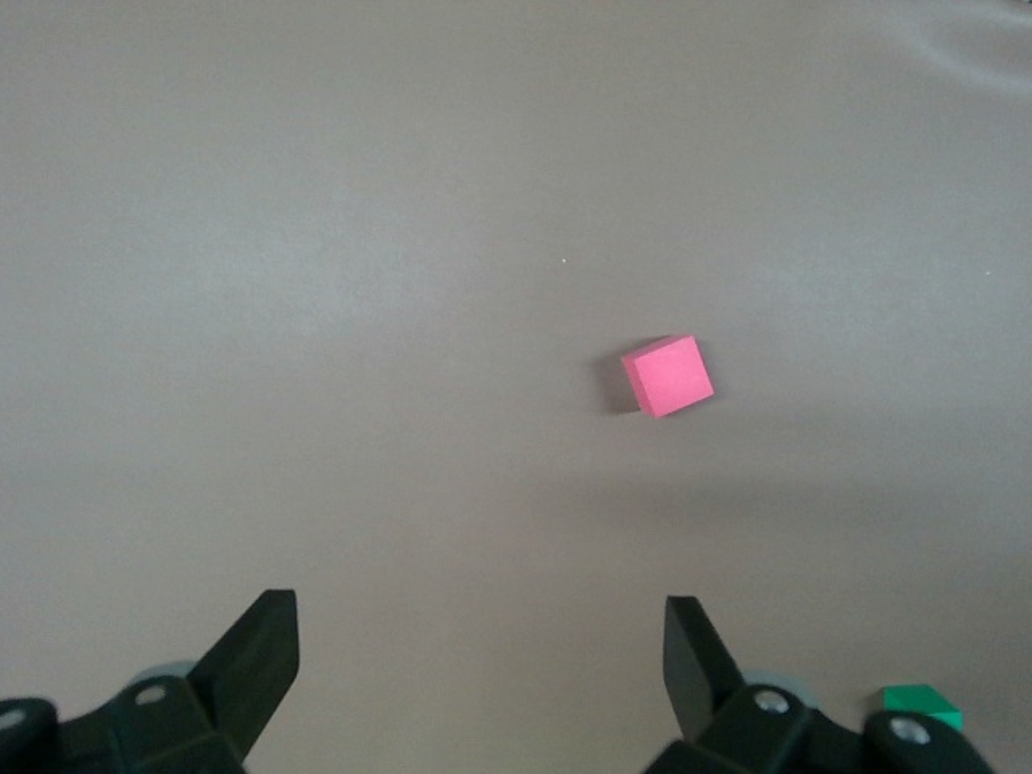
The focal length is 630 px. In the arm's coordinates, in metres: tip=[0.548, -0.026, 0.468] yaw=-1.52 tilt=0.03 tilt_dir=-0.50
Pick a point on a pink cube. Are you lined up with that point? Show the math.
Pink cube: pixel (668, 376)
Spot straight below the gripper: (503, 428)
Gap right in the picture ≈ 0.153 m
Gap up in the picture ≈ 0.051 m
Picture right, in the arm's axes = (cos(yaw), sin(yaw)) = (cos(-1.52), sin(-1.52)) = (0.051, -0.999)
Picture up, in the arm's axes = (-sin(yaw), cos(yaw)) = (0.999, 0.051)
Move = gap right · picture right + gap up · picture up = 0.153 · (0.051, -0.999) + 0.051 · (0.999, 0.051) = (0.059, -0.150) m
Target = tip + move = (0.548, -0.026) + (0.059, -0.150) = (0.607, -0.176) m
Length of the move = √(0.059² + (-0.150)²) = 0.161 m
Lined up (within 0.02 m)? 0.161 ≥ 0.02, so no
